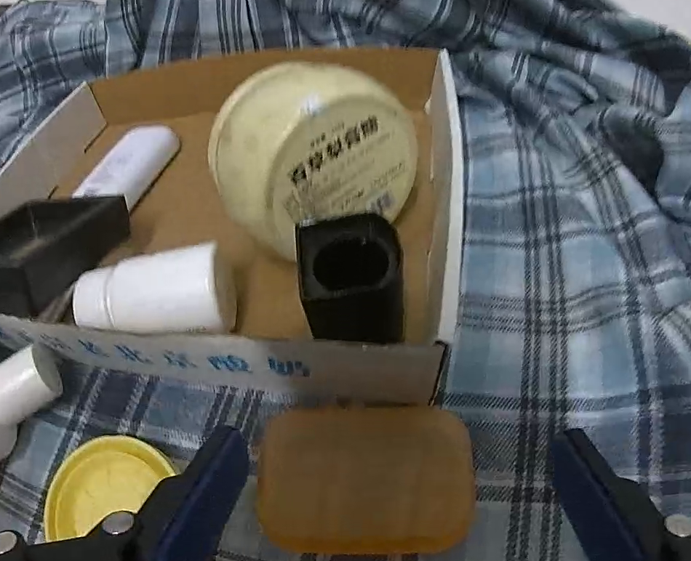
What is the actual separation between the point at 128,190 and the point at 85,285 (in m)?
0.085

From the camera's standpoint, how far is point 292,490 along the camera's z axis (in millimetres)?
112

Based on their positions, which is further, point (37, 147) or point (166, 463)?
point (37, 147)

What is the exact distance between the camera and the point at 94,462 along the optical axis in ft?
0.409

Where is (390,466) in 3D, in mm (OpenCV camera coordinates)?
(12, 50, 113)

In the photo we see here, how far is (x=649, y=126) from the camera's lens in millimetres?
168

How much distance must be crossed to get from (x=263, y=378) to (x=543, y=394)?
0.093 meters

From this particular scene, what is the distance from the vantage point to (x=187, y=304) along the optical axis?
0.138 metres

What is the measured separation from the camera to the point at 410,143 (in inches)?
6.14

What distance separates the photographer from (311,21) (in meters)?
0.249

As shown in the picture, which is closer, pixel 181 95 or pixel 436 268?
pixel 436 268

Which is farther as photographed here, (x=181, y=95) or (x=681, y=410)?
(x=181, y=95)

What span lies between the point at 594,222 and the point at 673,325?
0.065 metres

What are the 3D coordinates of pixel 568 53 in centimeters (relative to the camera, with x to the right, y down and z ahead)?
(12.7, -13.8, 21.6)

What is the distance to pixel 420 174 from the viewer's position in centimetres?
21.0

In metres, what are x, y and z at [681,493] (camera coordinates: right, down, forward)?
(0.105, 0.066, 0.099)

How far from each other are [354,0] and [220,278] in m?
0.208

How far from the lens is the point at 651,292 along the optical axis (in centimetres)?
15.8

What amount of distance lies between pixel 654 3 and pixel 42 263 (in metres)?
0.499

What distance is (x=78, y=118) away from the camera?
0.819ft

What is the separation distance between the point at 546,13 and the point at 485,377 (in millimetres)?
214

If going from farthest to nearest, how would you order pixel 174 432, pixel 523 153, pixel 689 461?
pixel 523 153, pixel 174 432, pixel 689 461

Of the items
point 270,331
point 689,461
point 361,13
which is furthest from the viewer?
point 361,13
